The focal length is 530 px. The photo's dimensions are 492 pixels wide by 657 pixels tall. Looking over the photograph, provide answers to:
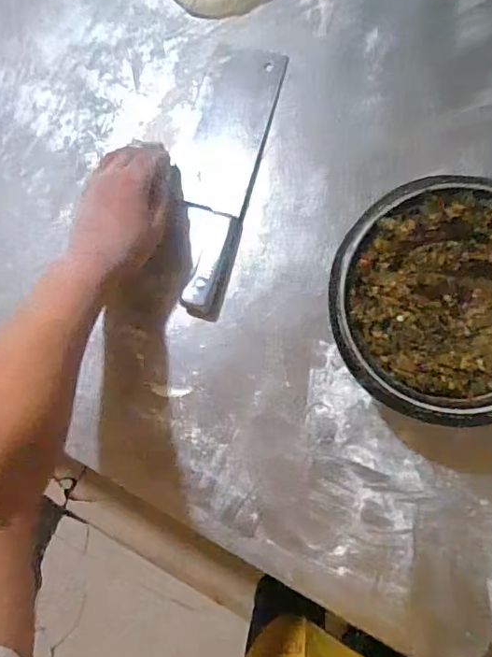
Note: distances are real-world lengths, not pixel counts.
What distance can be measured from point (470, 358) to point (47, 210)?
43.8cm

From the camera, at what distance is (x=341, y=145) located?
52.6 centimetres

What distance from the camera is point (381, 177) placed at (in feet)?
1.700

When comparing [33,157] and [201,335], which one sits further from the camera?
[33,157]

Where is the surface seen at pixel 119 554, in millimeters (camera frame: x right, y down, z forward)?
(-315, 565, 1319)

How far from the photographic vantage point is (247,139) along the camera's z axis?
1.744 ft

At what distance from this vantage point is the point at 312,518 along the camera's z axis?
1.599 feet

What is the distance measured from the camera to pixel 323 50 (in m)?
0.540

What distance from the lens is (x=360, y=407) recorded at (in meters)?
0.493

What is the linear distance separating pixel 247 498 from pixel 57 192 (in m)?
0.367

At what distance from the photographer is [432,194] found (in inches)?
16.56

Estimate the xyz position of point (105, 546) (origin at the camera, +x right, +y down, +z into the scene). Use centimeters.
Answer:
(-35.0, 54.6, 132.4)

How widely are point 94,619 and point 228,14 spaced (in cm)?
132.2

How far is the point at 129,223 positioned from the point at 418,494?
35.6cm

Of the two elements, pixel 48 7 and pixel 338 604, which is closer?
pixel 338 604

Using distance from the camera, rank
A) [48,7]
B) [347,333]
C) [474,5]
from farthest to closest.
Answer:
[48,7]
[474,5]
[347,333]

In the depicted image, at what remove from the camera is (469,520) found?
0.469 m

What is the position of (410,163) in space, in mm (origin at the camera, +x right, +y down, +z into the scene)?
(161, -162, 516)

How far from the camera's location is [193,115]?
1.793 ft

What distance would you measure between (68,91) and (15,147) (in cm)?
8.3

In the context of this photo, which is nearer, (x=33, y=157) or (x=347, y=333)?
(x=347, y=333)

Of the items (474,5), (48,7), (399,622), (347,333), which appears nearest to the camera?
(347,333)

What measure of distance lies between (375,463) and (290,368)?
0.118m
